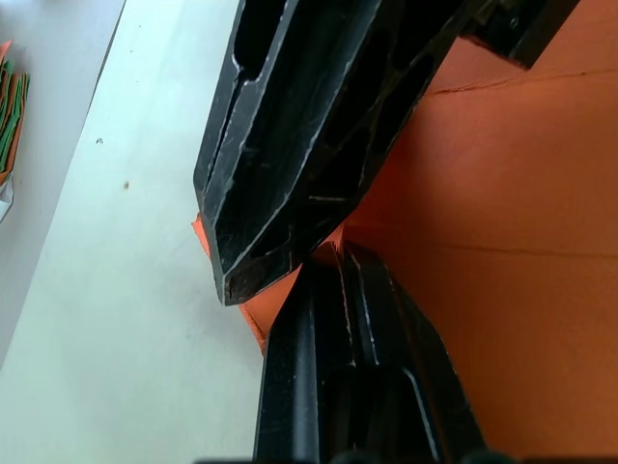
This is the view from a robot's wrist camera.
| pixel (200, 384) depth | 0.125 m |
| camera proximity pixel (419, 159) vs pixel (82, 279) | pixel (419, 159) |
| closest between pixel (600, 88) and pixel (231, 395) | pixel (600, 88) |
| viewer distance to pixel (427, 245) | 0.092 m |
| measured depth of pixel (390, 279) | 0.076 m |
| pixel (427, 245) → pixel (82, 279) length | 0.160 m |
